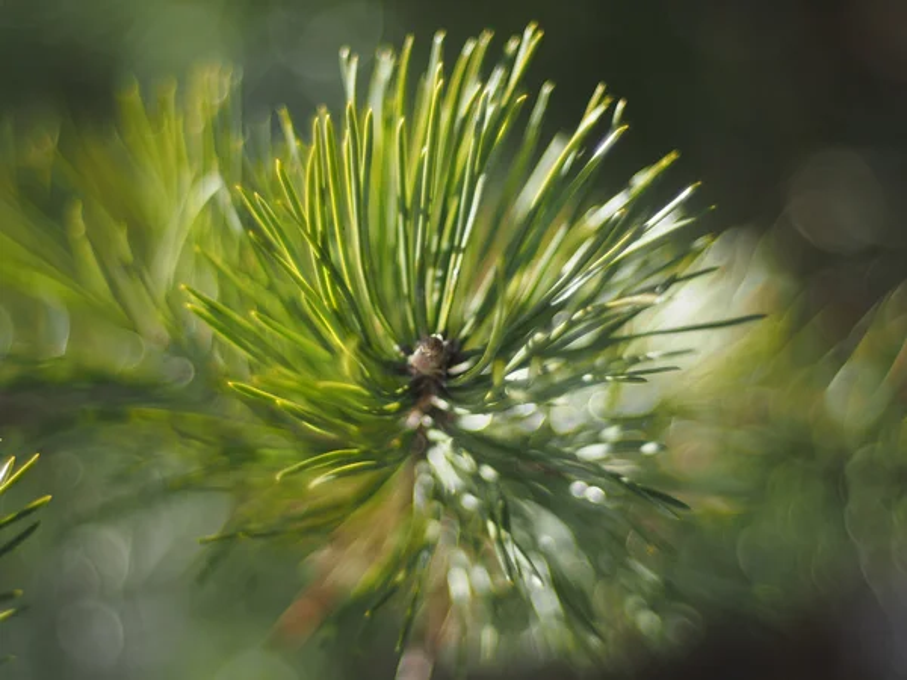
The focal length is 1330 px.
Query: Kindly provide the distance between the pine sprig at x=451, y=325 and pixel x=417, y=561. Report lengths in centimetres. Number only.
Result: 3.4
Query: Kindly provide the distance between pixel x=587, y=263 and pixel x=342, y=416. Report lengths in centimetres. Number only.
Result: 3.8
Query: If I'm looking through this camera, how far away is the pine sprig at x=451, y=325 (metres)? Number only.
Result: 0.187
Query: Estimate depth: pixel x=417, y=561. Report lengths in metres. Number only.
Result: 0.188
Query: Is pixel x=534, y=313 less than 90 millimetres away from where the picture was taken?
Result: Nope.
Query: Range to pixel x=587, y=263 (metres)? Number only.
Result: 0.173
